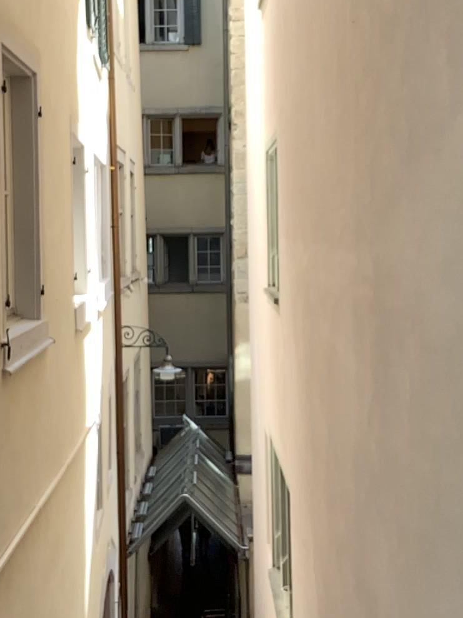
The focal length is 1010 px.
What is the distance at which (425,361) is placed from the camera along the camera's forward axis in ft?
9.09

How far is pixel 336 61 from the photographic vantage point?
423 centimetres

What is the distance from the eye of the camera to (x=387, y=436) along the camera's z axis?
11.2 ft

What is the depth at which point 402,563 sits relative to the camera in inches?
127

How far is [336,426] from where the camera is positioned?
4135mm

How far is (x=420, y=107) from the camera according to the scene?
2.79 metres

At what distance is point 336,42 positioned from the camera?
422cm

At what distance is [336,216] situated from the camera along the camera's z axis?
13.8ft

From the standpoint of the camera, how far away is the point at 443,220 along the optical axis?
2477mm

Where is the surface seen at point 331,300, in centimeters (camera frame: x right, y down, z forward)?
(42, -4, 431)
